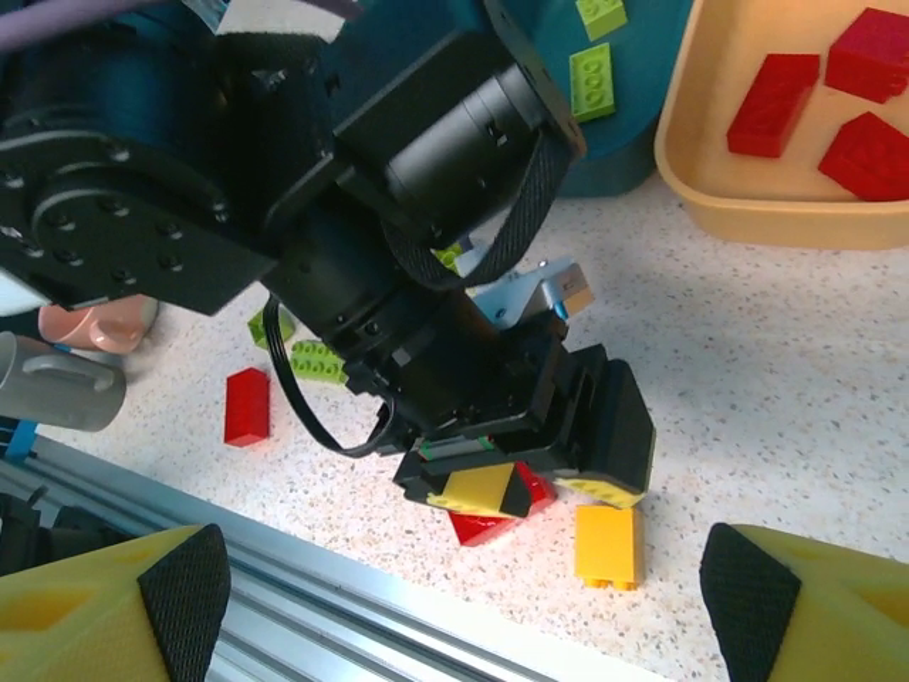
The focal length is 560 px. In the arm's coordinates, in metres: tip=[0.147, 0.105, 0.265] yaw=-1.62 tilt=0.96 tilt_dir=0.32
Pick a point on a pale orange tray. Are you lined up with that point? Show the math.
Pale orange tray: pixel (813, 216)
Going straight down, the gripper lands at: (681, 576)
Offset right in the picture ≈ 0.098 m
Offset up in the picture ≈ 0.168 m
Picture right, in the arm's axes = (cos(yaw), sin(yaw)) = (cos(-1.62), sin(-1.62)) = (-0.049, -0.999)
Picture up, in the arm's axes = (-sin(yaw), cos(yaw)) = (0.999, -0.049)
Move = offset right * picture right + offset up * picture up = 0.098 * (-0.049, -0.999) + 0.168 * (0.999, -0.049) = (0.163, -0.106) m
Goal = tip + move = (0.147, 0.105) + (0.163, -0.106) = (0.310, -0.001) m
Length of the move = sqrt(0.163^2 + (-0.106)^2) = 0.194 m
Lined up (within 0.02 m)? 0.194 >= 0.02, so no
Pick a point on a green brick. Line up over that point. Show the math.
Green brick: pixel (591, 64)
Going straight down, the gripper lands at: (681, 576)
Offset right in the picture ≈ -0.006 m
Offset up in the picture ≈ 0.377 m
Picture right, in the arm's axes = (cos(yaw), sin(yaw)) = (cos(-1.62), sin(-1.62)) = (-0.049, -0.999)
Picture up, in the arm's axes = (-sin(yaw), cos(yaw)) = (0.999, -0.049)
Move = offset right * picture right + offset up * picture up = -0.006 * (-0.049, -0.999) + 0.377 * (0.999, -0.049) = (0.377, -0.012) m
Goal = tip + move = (0.147, 0.105) + (0.377, -0.012) = (0.524, 0.093) m
Length of the move = sqrt(0.377^2 + (-0.012)^2) = 0.377 m
Lined up already (within 0.02 m)? 0.377 >= 0.02, so no
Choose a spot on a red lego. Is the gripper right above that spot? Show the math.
Red lego: pixel (247, 387)
Going straight down, the gripper lands at: (681, 576)
Offset right in the picture ≈ -0.335 m
Offset up in the picture ≈ 0.159 m
Picture right, in the arm's axes = (cos(yaw), sin(yaw)) = (cos(-1.62), sin(-1.62)) = (-0.049, -0.999)
Picture up, in the arm's axes = (-sin(yaw), cos(yaw)) = (0.999, -0.049)
Move = offset right * picture right + offset up * picture up = -0.335 * (-0.049, -0.999) + 0.159 * (0.999, -0.049) = (0.175, 0.327) m
Goal = tip + move = (0.147, 0.105) + (0.175, 0.327) = (0.322, 0.432) m
Length of the move = sqrt(0.175^2 + 0.327^2) = 0.371 m
Lined up (within 0.02 m)? 0.371 >= 0.02, so no
